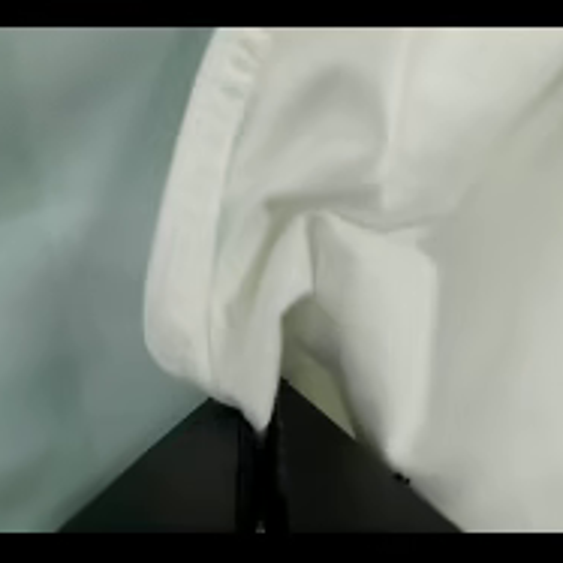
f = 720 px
[request] How far into the scene is the point at column 34, row 287, counting from the camera? Use a full sentence.
[reply] From where the picture was taken, the point at column 34, row 287 is about 0.153 m away.
[request] How far away does the point at column 31, row 152 sit from the point where this was shot? Use a full sentence.
[reply] The point at column 31, row 152 is at a depth of 0.143 m.
[request] What's the distance to the point at column 1, row 112 from the camera position? Use a full sentence.
[reply] In camera coordinates, the point at column 1, row 112 has a depth of 0.137 m.
[request] How far is the point at column 46, row 194 from where the picture was taken? Use a full sentence.
[reply] The camera is separated from the point at column 46, row 194 by 0.148 m.
